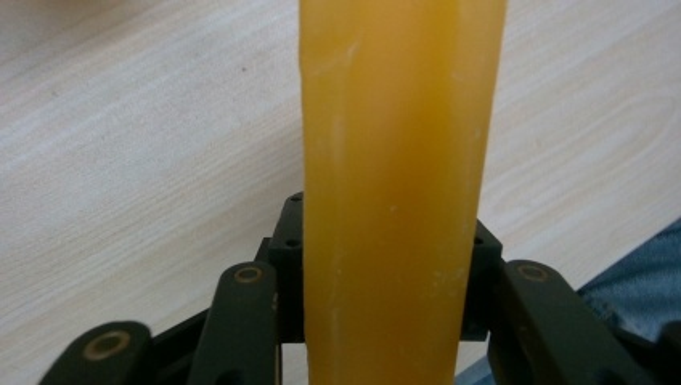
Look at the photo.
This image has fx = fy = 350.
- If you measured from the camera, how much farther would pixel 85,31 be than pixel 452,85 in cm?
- It's 9.0 centimetres deeper.
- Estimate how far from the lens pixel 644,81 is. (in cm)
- Its depth is about 20.0 centimetres.
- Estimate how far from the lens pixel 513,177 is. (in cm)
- Somewhere near 18.7 centimetres.
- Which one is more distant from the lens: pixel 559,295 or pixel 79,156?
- My answer is pixel 79,156.
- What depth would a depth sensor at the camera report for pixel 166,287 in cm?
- It's 15.7 centimetres away.
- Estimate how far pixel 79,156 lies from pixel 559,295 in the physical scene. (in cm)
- Estimated: 17.6 centimetres.
